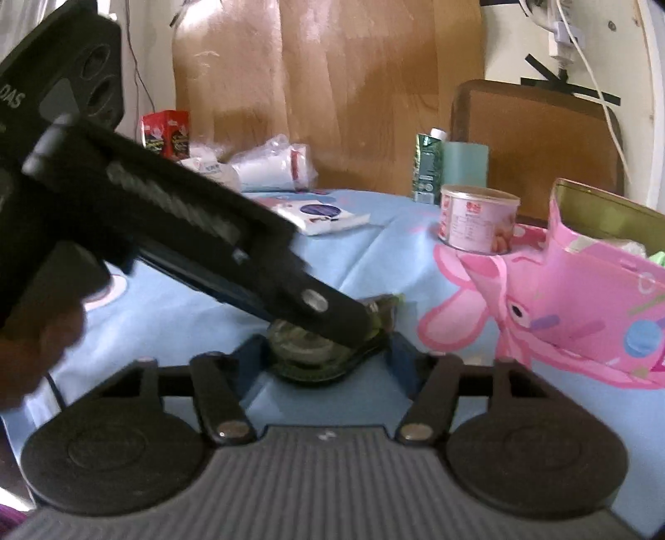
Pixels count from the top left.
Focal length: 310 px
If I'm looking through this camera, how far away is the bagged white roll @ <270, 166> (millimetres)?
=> 510
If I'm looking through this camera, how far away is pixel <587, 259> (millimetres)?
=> 117
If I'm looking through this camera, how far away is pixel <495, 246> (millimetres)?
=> 250
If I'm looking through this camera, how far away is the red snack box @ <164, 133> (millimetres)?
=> 538
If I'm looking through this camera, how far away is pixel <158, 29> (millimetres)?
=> 602
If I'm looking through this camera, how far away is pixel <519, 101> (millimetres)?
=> 391
